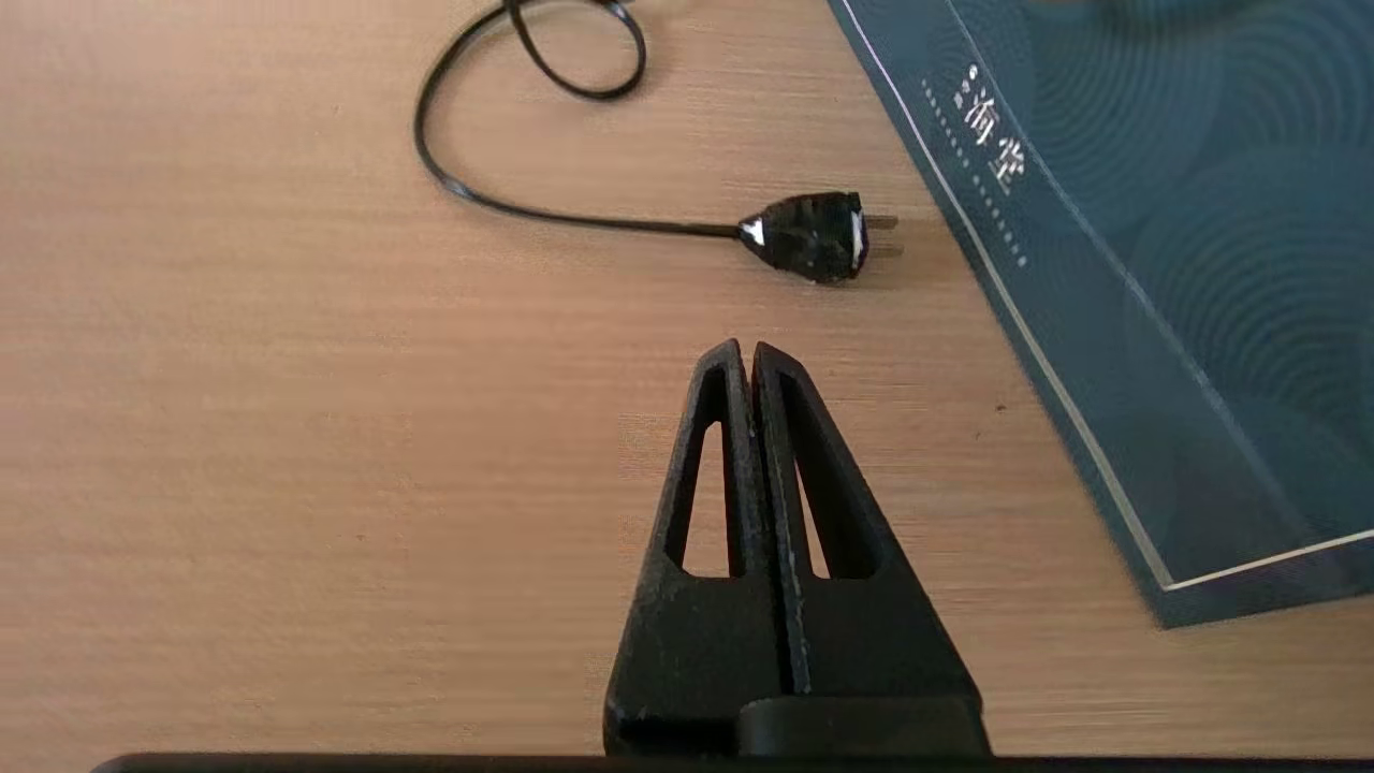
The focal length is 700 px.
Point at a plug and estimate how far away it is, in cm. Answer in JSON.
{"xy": [808, 234], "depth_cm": 23.1}
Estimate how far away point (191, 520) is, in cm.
19.6
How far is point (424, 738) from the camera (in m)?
0.176
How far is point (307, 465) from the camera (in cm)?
20.5
